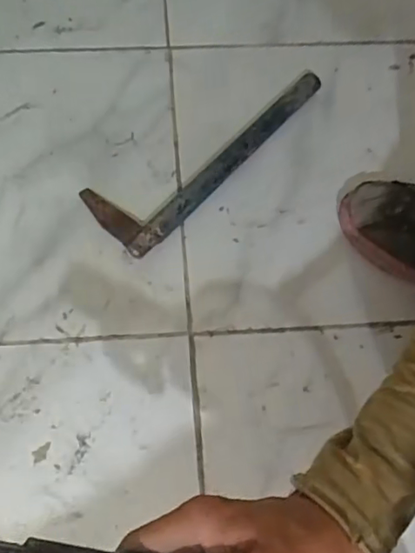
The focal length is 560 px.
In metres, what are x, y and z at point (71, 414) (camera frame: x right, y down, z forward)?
(-0.129, 0.131, 0.542)

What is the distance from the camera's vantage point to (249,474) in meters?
0.529

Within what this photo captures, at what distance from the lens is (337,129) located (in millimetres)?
730

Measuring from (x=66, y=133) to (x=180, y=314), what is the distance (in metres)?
0.283

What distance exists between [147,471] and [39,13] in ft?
2.028

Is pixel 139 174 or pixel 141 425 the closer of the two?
pixel 141 425

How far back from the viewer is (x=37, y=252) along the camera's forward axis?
613mm

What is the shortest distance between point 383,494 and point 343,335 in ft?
0.924

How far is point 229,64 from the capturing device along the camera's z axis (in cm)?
85.3

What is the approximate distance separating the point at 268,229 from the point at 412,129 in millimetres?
256

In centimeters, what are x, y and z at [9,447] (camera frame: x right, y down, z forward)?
(-18.2, 15.7, 52.5)

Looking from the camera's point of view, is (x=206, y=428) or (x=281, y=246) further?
(x=281, y=246)

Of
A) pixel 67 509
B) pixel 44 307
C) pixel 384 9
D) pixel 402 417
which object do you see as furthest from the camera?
pixel 384 9

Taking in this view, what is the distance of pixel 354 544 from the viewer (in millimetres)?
308

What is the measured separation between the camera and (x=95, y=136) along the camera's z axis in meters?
0.690

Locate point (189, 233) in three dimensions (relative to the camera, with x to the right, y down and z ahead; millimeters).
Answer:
(-21, -48, 631)

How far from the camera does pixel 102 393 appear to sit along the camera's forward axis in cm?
55.1

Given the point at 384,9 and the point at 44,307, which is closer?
the point at 44,307

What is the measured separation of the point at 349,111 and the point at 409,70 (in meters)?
0.126

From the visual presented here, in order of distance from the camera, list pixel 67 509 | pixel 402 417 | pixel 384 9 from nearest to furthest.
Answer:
pixel 402 417
pixel 67 509
pixel 384 9

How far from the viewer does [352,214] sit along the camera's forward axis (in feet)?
2.060

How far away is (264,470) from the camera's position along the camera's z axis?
53.1 centimetres

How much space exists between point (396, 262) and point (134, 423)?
0.320 m
